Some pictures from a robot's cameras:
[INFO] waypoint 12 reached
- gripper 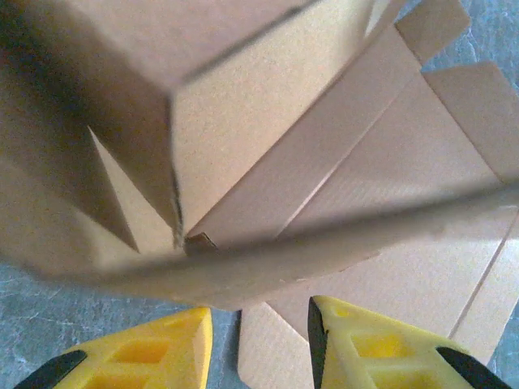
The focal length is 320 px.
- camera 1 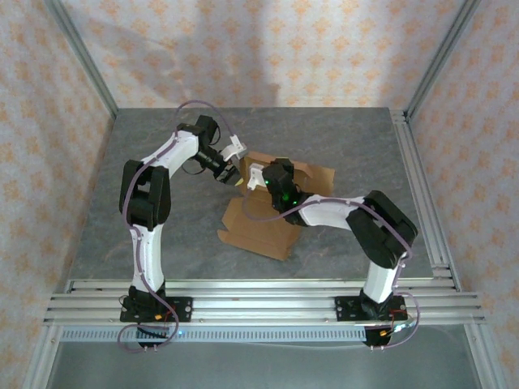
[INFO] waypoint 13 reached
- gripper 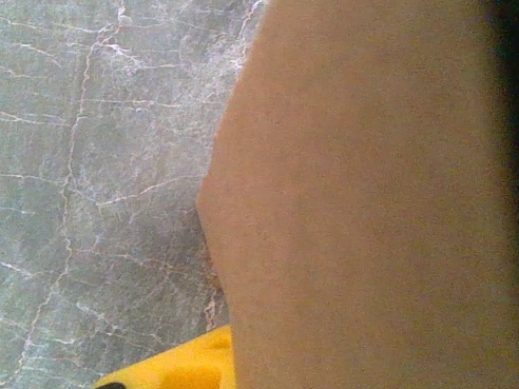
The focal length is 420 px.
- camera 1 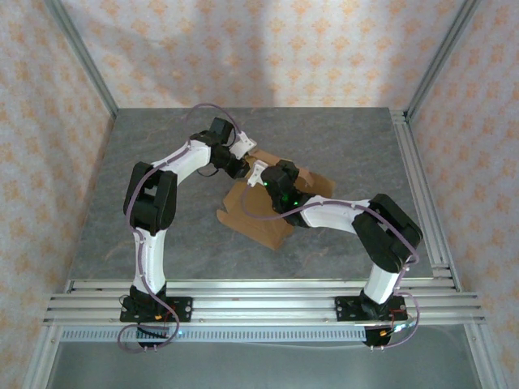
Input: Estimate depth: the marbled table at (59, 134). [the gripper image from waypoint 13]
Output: 13.5 cm
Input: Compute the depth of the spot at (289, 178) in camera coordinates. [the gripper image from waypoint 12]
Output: 19.2 cm
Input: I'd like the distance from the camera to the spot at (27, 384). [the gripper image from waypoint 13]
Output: 12.9 cm
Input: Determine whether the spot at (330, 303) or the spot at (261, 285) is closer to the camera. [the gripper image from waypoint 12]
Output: The spot at (330, 303)
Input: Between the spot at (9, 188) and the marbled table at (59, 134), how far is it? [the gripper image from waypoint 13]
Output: 2.3 cm
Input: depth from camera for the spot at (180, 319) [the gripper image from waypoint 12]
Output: 7.9 cm
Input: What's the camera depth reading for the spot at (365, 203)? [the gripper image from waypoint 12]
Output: 21.0 cm
